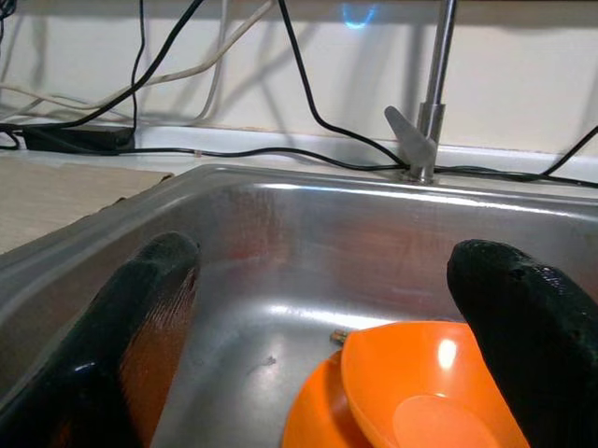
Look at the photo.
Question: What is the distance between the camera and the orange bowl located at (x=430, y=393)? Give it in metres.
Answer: 0.349 m

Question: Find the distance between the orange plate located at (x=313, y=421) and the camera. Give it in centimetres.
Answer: 32.0 cm

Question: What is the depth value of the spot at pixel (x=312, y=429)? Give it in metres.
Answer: 0.313 m

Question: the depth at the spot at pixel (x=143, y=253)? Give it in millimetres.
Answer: 80 mm

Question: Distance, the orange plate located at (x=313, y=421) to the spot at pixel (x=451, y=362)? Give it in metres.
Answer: 0.145 m

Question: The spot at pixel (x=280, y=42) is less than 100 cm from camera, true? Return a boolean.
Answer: true

